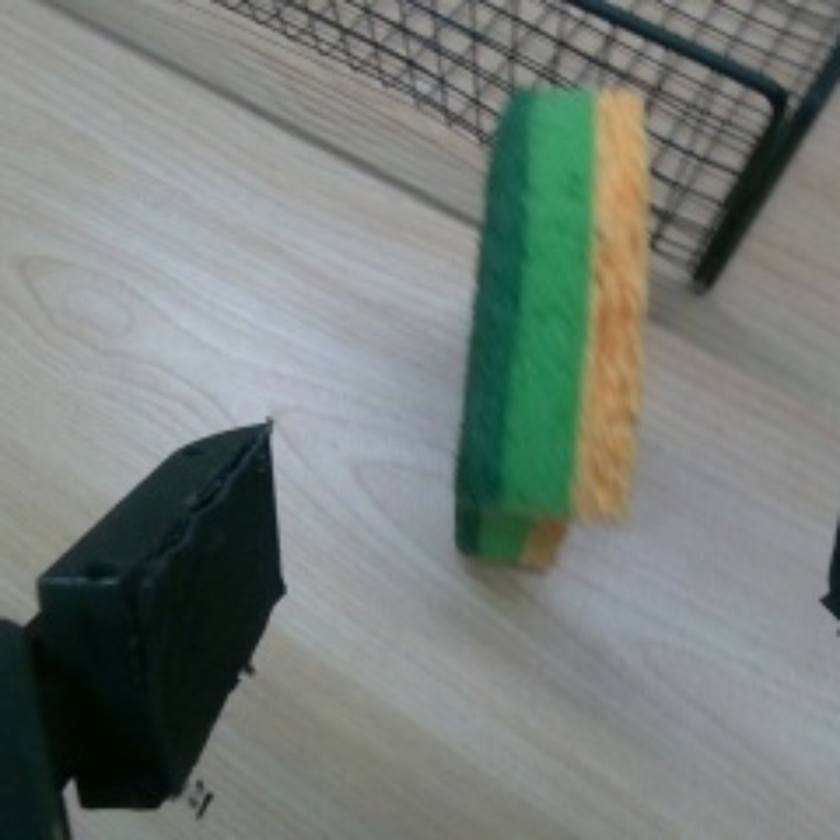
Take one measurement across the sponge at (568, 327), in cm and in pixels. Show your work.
Physical size: about 2.7 cm
Opposite edges: (472, 318), (640, 335)
Size in pixels = sqrt((640 - 472)^2 + (335 - 318)^2) = 169 px
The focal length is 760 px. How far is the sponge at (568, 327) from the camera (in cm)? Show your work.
Depth = focal length * physical size / size in pixels = 760 * 2.7 / 169 = 12.1 cm
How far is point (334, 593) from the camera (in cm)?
19.9
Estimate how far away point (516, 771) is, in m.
0.184
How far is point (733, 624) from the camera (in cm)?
19.5
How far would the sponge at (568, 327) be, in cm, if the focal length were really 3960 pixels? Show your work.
Depth = focal length * physical size / size in pixels = 3960 * 2.7 / 169 = 63.3 cm
